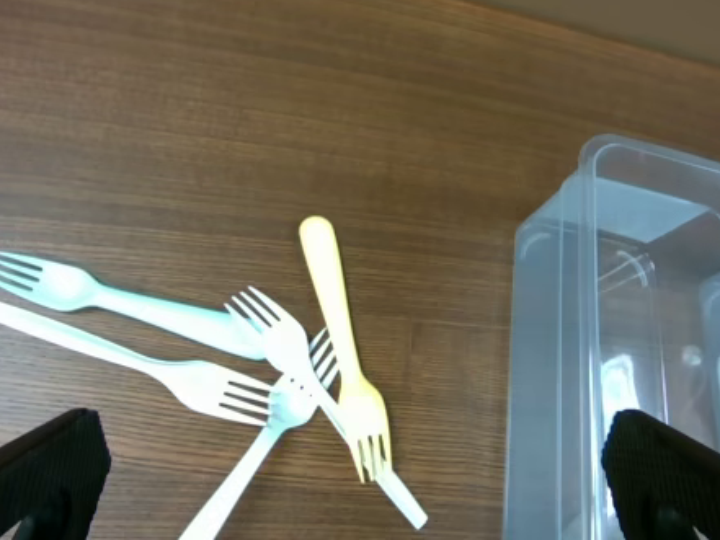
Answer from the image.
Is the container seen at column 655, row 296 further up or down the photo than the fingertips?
up
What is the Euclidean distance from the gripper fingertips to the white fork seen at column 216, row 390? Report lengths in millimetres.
218 millimetres
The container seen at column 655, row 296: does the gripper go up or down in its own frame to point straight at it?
down
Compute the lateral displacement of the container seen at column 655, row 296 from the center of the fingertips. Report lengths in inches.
8.4 inches to the right
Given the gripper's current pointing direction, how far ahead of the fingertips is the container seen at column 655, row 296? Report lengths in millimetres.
257 millimetres
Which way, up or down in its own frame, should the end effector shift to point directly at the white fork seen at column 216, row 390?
down
